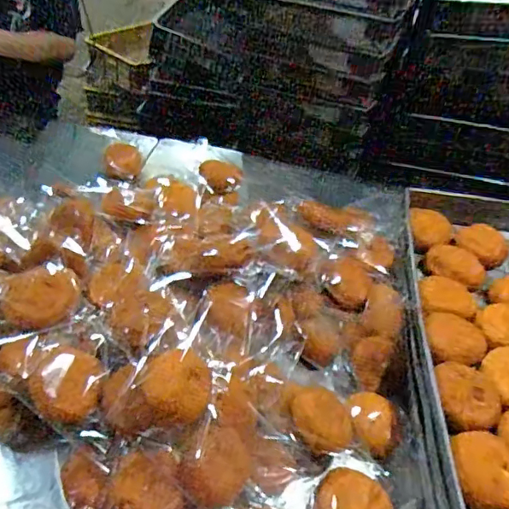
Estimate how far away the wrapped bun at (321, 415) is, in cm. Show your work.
Edge pixels: (321, 387), (321, 452)
Real size ~ 8.8 cm
Apparent size = 452 - 387 = 65 px
Focal length ~ 510 px
Distance = focal length * real size / apparent size = 510 * 8.8 / 65 = 69.0 cm
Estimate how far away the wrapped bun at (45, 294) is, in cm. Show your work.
Edge pixels: (0, 298), (79, 298)
Real size ~ 11.5 cm
Apparent size = 79 - 0 = 79 px
Distance = focal length * real size / apparent size = 510 * 11.5 / 79 = 74.2 cm
